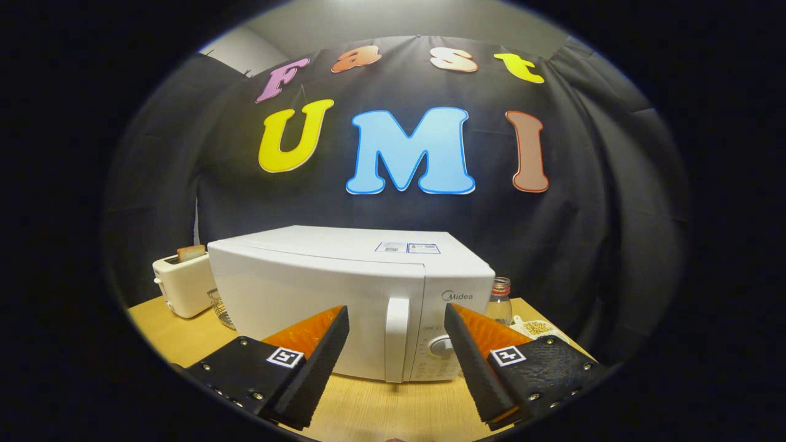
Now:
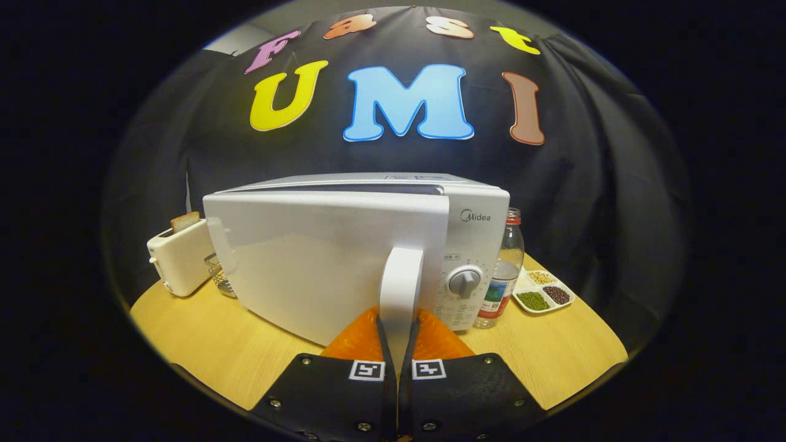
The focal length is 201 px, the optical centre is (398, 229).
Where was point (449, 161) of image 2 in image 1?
[449, 217]
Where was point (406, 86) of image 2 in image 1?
[409, 134]
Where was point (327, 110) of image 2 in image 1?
[332, 156]
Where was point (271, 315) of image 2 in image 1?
hidden
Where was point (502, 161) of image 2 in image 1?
[503, 212]
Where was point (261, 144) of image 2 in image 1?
[269, 184]
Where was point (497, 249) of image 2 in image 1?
hidden
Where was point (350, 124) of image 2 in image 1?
[353, 176]
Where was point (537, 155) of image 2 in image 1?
[540, 202]
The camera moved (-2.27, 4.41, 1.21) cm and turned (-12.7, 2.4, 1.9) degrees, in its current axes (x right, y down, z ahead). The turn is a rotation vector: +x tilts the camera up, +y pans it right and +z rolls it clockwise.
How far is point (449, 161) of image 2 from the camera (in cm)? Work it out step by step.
Same point in image 1: (449, 217)
Lens distortion: too large to triangulate
Depth by eye ≈ 49.1 cm
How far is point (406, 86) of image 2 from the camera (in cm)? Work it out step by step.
Same point in image 1: (409, 134)
Lens distortion: too large to triangulate
Depth by eye ≈ 42.2 cm
